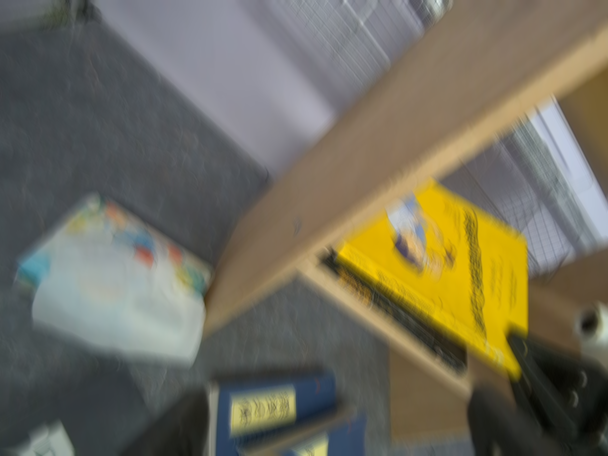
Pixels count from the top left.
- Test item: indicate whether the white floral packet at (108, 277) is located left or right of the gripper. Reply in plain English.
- For the white floral packet at (108, 277), it's left.
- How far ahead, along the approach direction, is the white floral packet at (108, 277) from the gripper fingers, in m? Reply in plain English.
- Roughly 0.163 metres ahead of the tips.
